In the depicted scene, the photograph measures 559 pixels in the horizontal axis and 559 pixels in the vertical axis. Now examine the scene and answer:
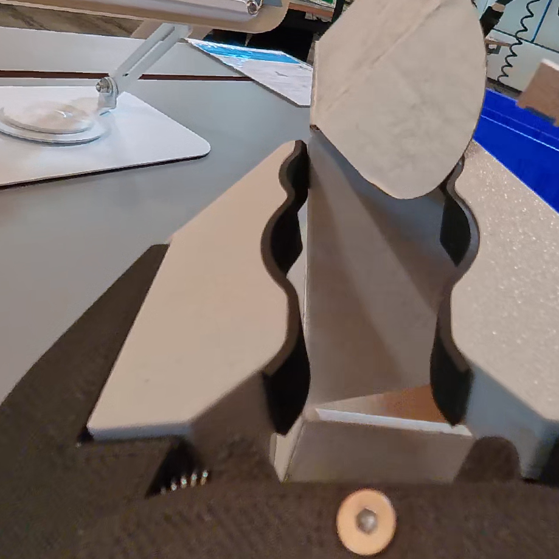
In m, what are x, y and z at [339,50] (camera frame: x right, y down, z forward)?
(0.016, -0.059, 0.117)

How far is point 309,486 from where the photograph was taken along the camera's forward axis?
0.193ft

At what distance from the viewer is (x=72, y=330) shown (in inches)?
3.39

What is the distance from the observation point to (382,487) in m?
0.057

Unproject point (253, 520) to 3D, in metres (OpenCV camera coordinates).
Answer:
(-0.002, 0.024, 0.057)

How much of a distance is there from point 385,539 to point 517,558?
1.3cm

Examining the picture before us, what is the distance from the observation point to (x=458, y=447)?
0.178m

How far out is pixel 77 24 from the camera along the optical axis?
3.451 m

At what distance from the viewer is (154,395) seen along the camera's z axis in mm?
75

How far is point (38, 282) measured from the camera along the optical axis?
0.948 ft

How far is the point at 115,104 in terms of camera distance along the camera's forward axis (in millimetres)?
483

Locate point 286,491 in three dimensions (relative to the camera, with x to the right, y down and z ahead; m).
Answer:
(0.002, 0.022, 0.058)

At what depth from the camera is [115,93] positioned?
47.8 centimetres
